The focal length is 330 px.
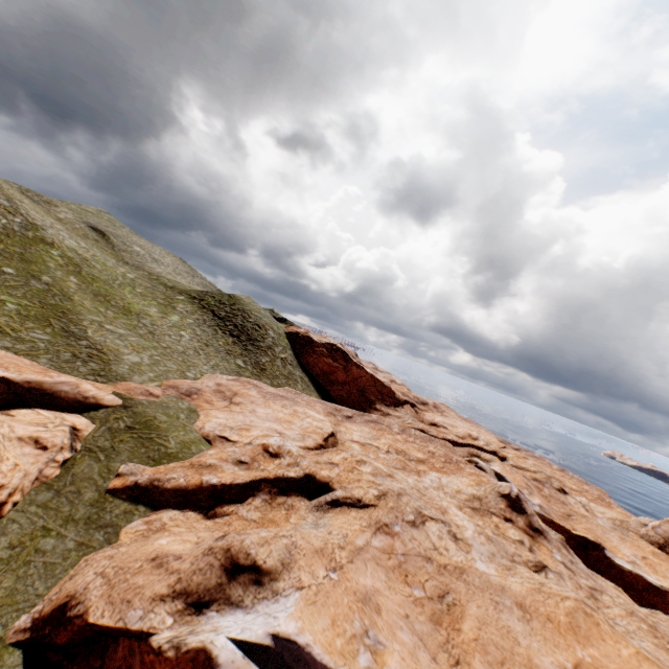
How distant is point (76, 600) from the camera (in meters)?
12.5

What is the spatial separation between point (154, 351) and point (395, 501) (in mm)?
26064

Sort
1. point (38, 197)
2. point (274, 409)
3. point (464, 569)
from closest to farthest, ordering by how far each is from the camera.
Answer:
point (464, 569) → point (274, 409) → point (38, 197)

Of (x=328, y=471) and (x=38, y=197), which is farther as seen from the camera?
(x=38, y=197)

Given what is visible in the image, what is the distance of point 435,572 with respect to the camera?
19.1 m

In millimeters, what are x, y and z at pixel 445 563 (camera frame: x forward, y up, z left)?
(19984, -13708, -6651)

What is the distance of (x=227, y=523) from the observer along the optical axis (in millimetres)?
18609

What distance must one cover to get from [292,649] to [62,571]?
10.8m

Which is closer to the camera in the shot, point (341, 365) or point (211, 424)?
point (211, 424)

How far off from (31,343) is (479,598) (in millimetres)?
33411

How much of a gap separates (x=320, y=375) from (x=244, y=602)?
44.4 m

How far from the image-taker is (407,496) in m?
23.9

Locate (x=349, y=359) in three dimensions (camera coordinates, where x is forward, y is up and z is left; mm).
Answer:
(58281, -4280, -2641)

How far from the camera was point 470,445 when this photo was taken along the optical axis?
175 ft

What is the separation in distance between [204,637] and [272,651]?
7.41 ft

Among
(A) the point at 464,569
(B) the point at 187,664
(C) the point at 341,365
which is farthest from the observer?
(C) the point at 341,365

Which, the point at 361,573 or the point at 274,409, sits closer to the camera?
the point at 361,573

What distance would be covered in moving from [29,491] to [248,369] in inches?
1088

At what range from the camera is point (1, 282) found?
28.1 metres

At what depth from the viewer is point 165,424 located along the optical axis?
24156 millimetres

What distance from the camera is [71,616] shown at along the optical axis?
12.2m

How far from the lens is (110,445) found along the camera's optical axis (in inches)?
808

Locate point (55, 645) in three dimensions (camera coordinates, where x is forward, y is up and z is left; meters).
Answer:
(12.05, -11.20, 10.03)
